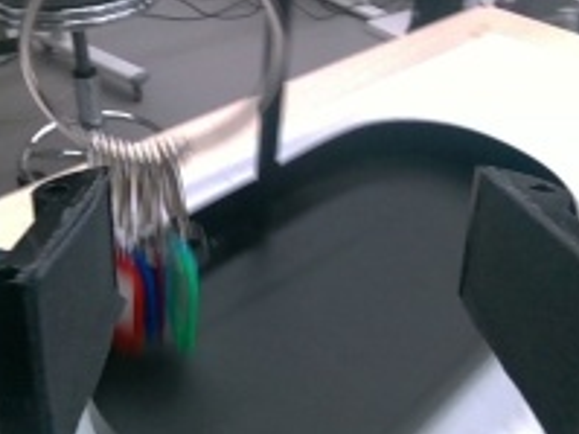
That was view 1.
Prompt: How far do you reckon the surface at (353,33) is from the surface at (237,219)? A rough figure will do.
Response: 200 centimetres

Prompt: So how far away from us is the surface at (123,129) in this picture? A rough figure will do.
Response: 152 centimetres

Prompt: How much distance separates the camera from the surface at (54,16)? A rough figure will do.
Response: 98 centimetres

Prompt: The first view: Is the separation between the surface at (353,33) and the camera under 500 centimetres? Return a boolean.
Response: True

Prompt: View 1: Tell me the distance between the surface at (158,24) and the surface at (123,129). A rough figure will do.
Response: 82 centimetres

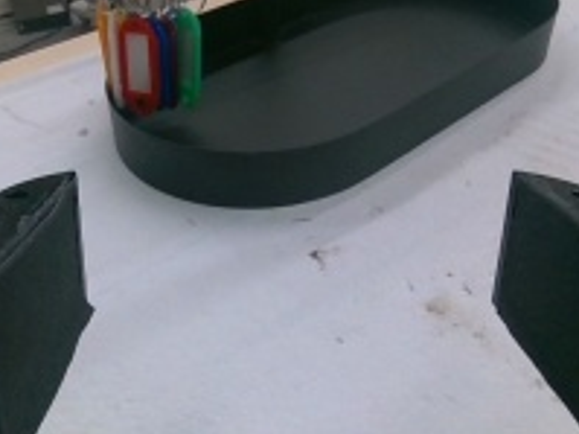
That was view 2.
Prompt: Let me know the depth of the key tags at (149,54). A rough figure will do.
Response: 30 centimetres

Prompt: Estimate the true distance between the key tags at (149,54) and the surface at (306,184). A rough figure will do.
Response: 10 centimetres

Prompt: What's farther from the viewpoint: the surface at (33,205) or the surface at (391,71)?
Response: The surface at (391,71)

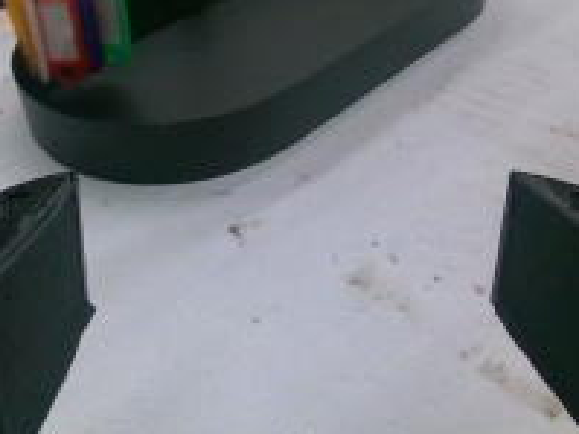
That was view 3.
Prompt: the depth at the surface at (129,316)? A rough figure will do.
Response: 21 centimetres

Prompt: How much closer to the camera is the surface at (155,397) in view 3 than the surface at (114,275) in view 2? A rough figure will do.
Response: 6 centimetres

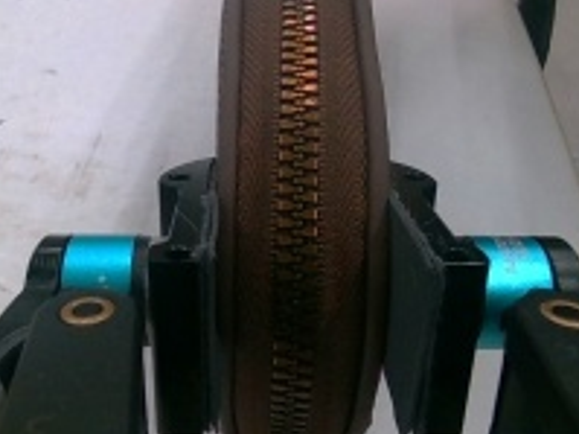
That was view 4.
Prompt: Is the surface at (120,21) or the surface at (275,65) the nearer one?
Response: The surface at (275,65)

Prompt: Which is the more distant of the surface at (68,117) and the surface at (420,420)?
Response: The surface at (68,117)

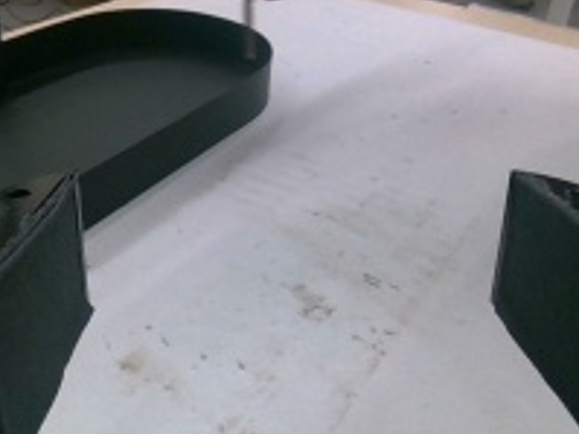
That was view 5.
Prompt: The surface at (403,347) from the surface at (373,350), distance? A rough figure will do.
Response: 1 centimetre

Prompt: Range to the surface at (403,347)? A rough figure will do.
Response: 24 centimetres

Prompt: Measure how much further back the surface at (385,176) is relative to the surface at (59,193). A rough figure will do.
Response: 25 centimetres

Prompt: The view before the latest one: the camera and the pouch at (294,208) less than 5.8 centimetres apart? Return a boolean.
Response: False

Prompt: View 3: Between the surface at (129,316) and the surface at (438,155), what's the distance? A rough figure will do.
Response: 14 centimetres

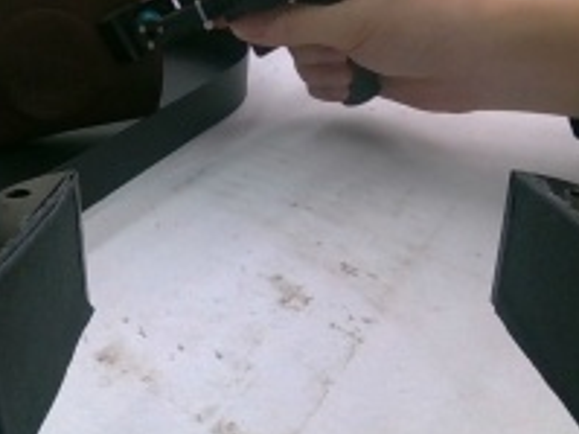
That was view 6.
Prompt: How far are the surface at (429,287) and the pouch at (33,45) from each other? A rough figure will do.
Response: 21 centimetres

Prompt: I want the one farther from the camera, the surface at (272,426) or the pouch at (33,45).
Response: The pouch at (33,45)

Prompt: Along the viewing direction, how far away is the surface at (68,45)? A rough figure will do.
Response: 30 centimetres

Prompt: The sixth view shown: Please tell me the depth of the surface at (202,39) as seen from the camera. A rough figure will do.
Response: 45 centimetres

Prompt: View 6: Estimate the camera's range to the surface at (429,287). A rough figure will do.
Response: 27 centimetres

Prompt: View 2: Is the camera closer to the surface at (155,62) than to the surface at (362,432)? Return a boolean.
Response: False

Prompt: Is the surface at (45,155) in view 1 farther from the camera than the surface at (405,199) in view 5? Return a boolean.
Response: True

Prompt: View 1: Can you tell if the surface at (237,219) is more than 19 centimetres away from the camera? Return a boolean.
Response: True

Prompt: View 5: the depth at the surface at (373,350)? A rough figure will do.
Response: 24 centimetres

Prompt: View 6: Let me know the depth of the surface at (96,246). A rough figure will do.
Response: 27 centimetres

